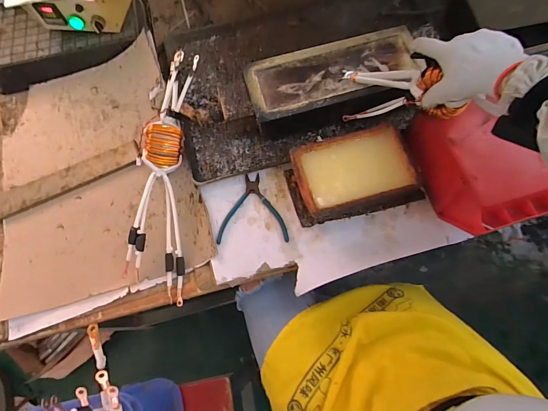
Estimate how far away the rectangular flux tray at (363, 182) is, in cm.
59.5
